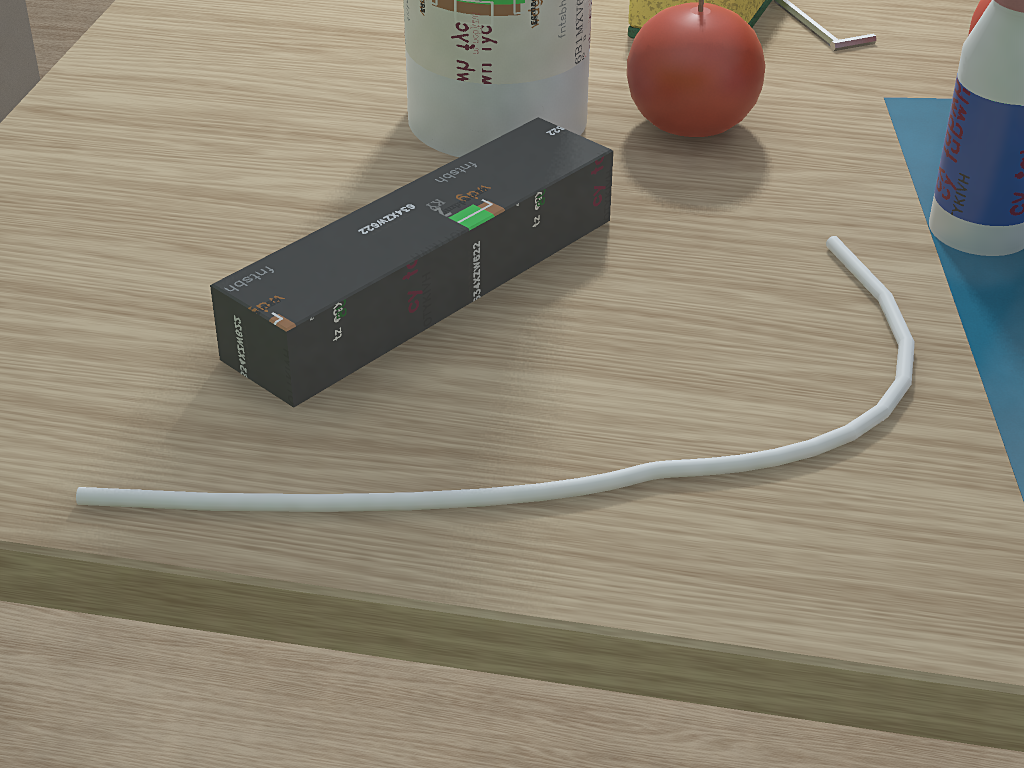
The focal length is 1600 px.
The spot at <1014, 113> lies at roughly 645 mm from the camera.
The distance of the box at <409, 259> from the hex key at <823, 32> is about 344 mm.
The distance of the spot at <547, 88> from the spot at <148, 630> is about 1128 mm.
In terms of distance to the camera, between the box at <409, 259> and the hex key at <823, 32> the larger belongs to the hex key.
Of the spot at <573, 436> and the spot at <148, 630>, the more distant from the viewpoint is the spot at <148, 630>.
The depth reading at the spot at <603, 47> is 847 mm.
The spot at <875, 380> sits 616 mm from the camera.
